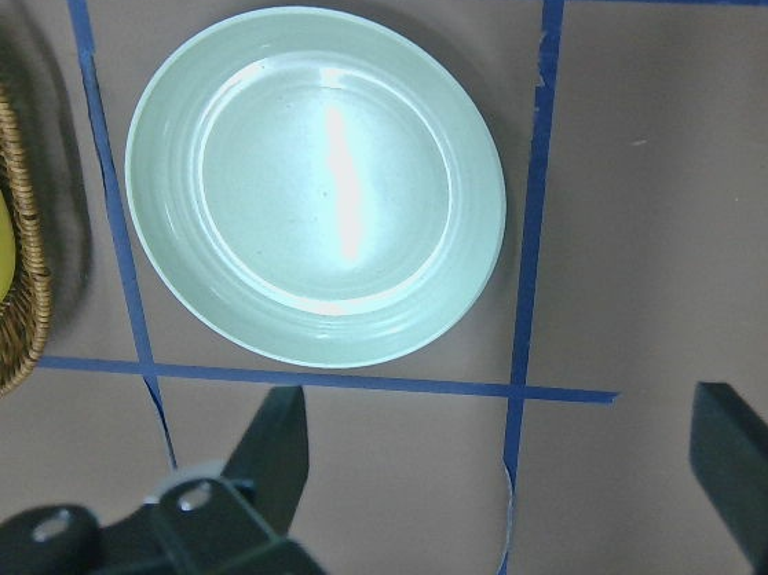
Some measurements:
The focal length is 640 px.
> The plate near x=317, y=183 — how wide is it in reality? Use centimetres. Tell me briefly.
Best guess: 19.4 centimeters.
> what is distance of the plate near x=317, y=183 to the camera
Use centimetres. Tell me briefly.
It's 34.7 centimeters away.
